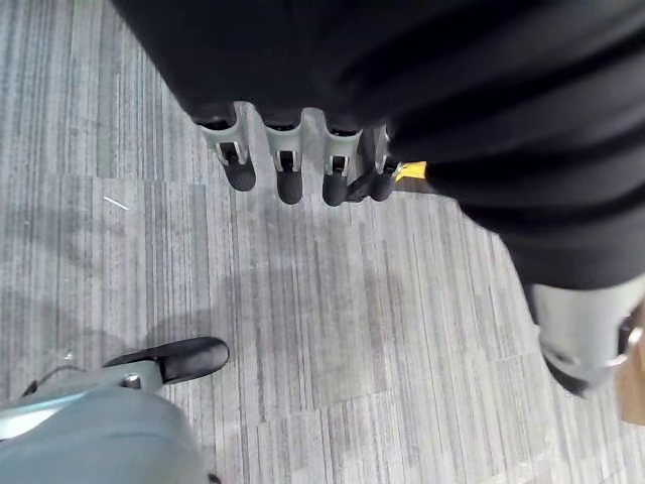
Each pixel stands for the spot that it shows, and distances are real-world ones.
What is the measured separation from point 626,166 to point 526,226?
1.03 inches

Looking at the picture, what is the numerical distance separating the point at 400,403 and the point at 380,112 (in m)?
0.768

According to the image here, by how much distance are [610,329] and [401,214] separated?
70.1 centimetres

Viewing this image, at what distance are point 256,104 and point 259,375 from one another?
61.0 cm

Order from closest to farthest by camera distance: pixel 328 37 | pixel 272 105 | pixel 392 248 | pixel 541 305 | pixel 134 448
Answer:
pixel 328 37
pixel 272 105
pixel 541 305
pixel 134 448
pixel 392 248

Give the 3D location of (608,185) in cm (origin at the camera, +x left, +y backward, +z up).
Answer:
(-7.0, -7.9, 1.9)

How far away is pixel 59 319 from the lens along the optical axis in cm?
52.8

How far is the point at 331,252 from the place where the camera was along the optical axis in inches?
28.15

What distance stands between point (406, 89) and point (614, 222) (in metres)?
0.068

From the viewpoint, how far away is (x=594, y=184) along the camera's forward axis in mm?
79

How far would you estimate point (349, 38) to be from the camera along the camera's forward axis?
0.063 meters

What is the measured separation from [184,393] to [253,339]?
5.86 inches

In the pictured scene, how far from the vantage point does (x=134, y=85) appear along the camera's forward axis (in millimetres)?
614

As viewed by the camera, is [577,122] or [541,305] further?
[541,305]

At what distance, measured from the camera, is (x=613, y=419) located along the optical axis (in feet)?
3.288

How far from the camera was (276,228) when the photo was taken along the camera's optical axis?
676 mm

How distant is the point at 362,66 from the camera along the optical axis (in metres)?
0.066

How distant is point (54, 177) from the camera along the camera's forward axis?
0.550 m

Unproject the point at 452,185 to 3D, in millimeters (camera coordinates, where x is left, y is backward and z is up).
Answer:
(-39, -100, 24)

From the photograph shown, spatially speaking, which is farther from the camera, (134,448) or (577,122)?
(134,448)

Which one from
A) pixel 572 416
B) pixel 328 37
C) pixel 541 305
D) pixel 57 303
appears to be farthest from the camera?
pixel 572 416

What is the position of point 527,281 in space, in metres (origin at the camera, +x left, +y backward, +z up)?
(-0.077, -0.122, -0.009)

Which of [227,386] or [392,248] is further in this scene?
[392,248]
